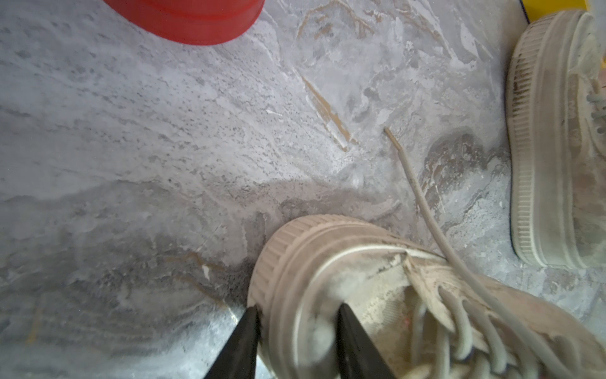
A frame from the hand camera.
Input: Would the centre of the photo get closer to the shoelace at (464, 348) if the shoelace at (464, 348) were nudged slightly leftward?
Output: yes
Input: If this photo were rotated 180 degrees, which would then sit nearer the bottom edge, the shoe at (331, 261) or the shoelace at (464, 348)?
Output: the shoe
Input: If the shoe at (331, 261) were nudged slightly to the right from the camera's view, would the shoe at (331, 261) and the shoelace at (464, 348) end up further apart or closer together?
Output: closer together
